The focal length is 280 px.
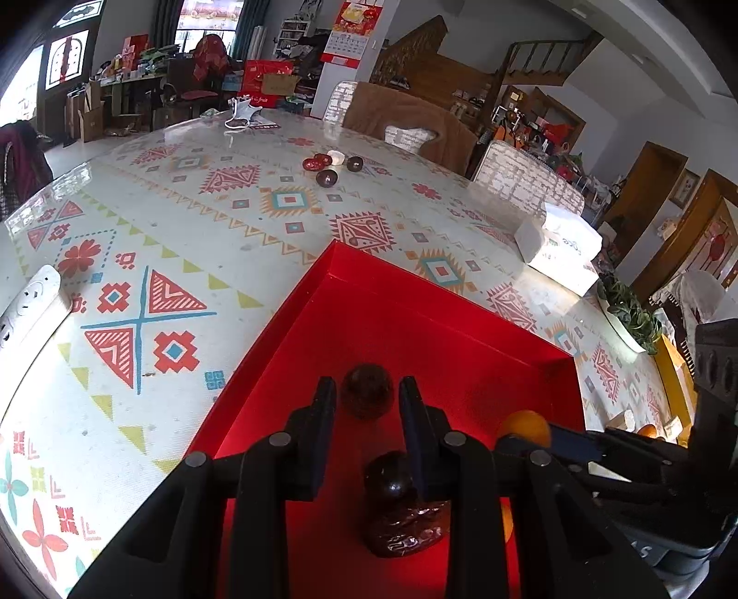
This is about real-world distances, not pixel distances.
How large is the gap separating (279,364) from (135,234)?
19.7 cm

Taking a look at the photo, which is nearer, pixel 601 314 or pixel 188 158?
pixel 188 158

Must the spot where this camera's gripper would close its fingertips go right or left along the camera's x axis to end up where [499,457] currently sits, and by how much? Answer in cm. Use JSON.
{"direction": "right", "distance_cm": 4.1}

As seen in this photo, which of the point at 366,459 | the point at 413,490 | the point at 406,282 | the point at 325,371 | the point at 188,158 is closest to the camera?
the point at 413,490

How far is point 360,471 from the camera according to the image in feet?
0.45

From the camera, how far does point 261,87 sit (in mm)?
1773

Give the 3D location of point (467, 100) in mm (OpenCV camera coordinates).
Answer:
(1301, -2750, 2781)

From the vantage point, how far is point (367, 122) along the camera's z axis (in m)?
0.72

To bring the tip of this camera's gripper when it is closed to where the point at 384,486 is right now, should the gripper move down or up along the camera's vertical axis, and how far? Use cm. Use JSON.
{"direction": "down", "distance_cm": 4.6}

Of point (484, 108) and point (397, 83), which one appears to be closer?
point (484, 108)

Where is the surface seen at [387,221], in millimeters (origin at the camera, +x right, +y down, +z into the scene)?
(23, -105, 322)

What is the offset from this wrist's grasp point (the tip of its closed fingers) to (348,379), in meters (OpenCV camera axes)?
(-0.011, 0.003, 0.022)

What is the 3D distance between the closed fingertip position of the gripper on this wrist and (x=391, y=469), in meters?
0.04

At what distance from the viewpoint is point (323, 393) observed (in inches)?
4.23

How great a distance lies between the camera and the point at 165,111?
6.154ft

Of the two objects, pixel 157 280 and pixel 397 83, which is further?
pixel 397 83

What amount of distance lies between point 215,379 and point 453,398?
0.15 metres

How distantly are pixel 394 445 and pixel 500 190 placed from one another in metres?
0.87

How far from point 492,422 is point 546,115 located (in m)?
5.05

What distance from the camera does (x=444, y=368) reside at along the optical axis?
20.0 centimetres

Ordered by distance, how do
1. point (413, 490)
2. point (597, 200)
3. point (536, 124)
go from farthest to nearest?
point (597, 200), point (536, 124), point (413, 490)

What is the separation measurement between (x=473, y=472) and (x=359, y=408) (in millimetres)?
90

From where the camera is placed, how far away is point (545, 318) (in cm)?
30.1

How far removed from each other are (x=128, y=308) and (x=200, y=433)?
0.416ft

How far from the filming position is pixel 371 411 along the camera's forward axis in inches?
5.73

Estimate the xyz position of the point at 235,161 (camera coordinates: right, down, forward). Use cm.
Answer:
(-18.7, -21.1, 33.0)

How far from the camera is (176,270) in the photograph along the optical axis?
18.6 centimetres
